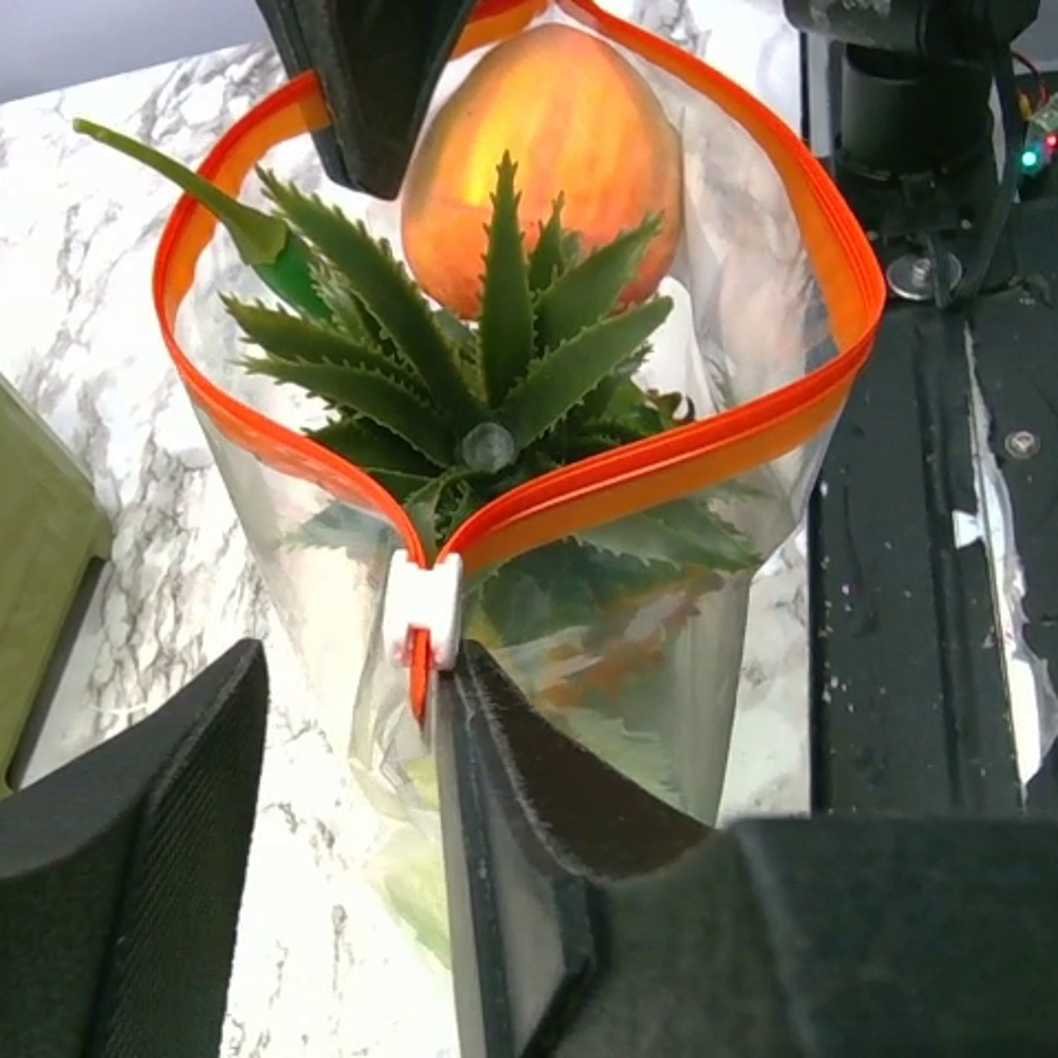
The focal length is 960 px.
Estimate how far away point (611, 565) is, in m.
0.160
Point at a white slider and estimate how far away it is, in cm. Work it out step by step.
Location: (422, 607)
Edge pixels: (385, 605), (459, 613)
Apparent size = sqrt((459 - 385)**2 + (613 - 605)**2) = 74 px
Real size ~ 1.1 cm
Depth = focal length * real size / apparent size = 960 * 1.1 / 74 = 14.3 cm
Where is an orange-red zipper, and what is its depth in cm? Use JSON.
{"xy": [688, 455], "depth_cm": 14.0}
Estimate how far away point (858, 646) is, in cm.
36.1
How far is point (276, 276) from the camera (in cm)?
17.4
